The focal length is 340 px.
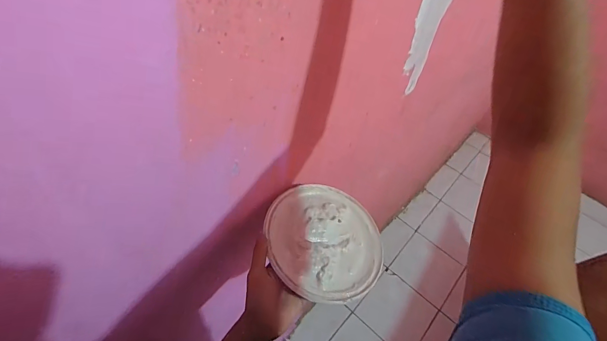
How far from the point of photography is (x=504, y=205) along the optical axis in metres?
0.28

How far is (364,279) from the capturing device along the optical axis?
474mm

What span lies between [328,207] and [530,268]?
30.3 centimetres

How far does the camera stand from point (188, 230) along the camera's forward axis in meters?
0.40

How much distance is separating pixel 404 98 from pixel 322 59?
1.281 ft

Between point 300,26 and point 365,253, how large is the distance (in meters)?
0.33

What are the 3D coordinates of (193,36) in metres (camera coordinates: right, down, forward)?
(-0.080, -0.096, 0.246)

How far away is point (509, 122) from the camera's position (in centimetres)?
28.3

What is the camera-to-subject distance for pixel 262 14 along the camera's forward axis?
28.5 cm

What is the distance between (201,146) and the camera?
0.33m

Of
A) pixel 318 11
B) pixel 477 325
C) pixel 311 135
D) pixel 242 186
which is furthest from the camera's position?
pixel 311 135

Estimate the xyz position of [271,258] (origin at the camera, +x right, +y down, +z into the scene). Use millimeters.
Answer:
(-41, 116, 448)

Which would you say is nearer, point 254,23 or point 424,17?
point 254,23

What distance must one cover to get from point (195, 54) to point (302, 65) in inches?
5.76

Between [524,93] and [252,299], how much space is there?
1.206 ft

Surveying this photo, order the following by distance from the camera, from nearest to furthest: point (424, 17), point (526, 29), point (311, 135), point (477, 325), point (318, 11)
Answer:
1. point (477, 325)
2. point (526, 29)
3. point (318, 11)
4. point (311, 135)
5. point (424, 17)

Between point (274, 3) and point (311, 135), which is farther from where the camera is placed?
point (311, 135)

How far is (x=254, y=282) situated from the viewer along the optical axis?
0.44 metres

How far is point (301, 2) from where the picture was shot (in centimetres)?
31.4

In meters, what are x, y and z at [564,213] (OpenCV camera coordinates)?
(0.197, 0.032, 0.258)

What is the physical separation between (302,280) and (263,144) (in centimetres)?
18.3

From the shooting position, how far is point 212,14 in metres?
0.25

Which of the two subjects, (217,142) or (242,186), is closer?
(217,142)
